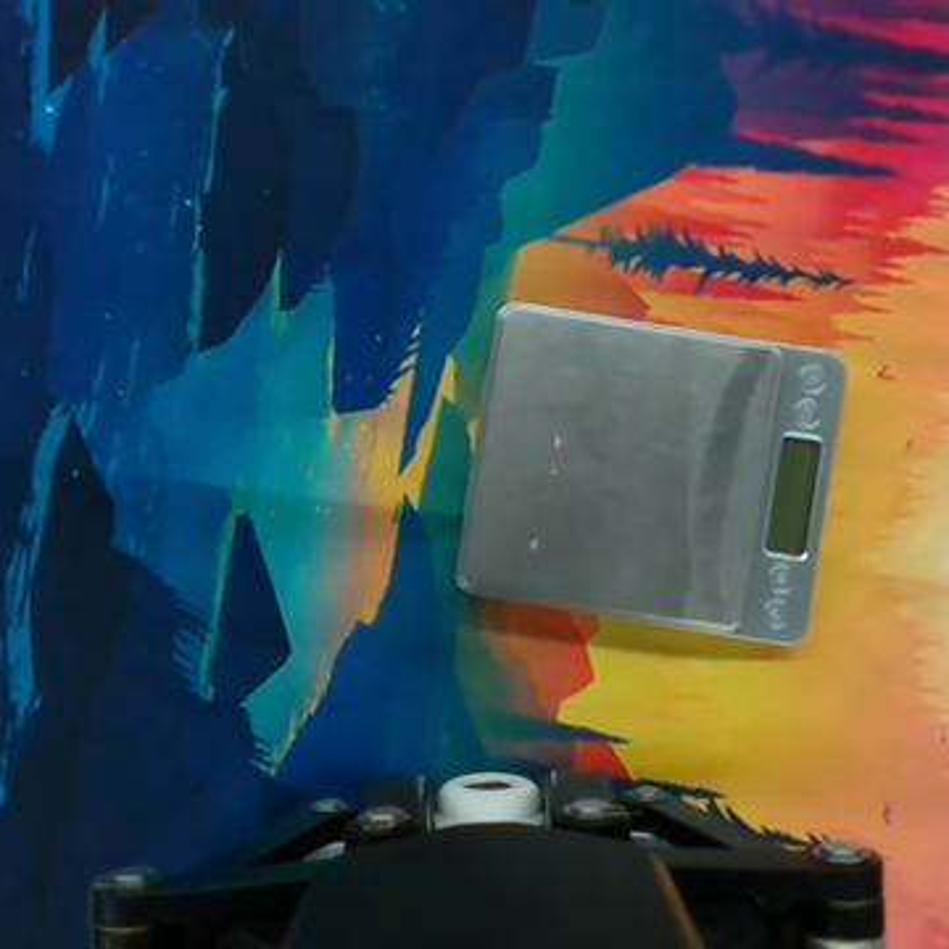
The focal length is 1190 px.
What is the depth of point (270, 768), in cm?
39.5
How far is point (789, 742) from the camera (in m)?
0.40
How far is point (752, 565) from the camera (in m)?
0.39
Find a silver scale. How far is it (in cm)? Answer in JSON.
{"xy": [657, 425], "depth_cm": 38.7}
